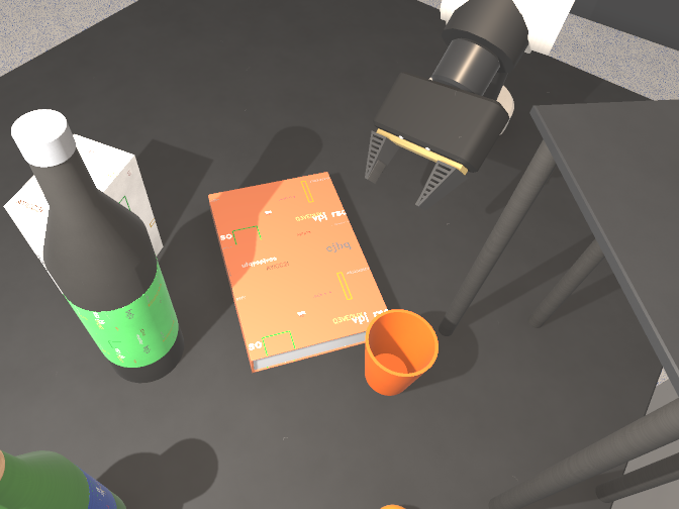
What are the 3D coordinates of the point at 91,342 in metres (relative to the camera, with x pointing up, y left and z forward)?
(-0.092, 0.259, 0.533)

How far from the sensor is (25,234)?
46.8 centimetres

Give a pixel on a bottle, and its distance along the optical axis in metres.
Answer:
(100, 256), 0.353 metres

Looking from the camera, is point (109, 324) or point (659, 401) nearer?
point (109, 324)

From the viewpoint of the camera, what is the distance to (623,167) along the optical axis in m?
0.329

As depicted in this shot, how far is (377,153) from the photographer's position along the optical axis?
532 millimetres

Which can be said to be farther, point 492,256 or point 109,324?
point 492,256

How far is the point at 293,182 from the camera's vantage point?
25.35 inches

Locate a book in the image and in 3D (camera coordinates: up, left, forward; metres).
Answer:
[294, 270], at (-0.017, 0.050, 0.572)

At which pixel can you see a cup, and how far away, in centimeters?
[398,350], 54.8 centimeters

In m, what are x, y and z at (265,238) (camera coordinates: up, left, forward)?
(0.018, 0.085, 0.592)

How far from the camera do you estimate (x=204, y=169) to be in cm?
68.3

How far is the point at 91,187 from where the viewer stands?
0.331 metres

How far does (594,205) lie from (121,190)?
0.392m

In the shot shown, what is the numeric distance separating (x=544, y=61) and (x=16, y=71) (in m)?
0.828

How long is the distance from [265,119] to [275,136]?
1.49 inches

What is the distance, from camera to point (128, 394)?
1.664 feet

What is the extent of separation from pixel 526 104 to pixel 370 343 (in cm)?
50.6

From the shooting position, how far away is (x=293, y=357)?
539 mm

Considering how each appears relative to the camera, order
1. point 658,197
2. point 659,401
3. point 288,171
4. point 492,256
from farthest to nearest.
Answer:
point 659,401, point 288,171, point 492,256, point 658,197
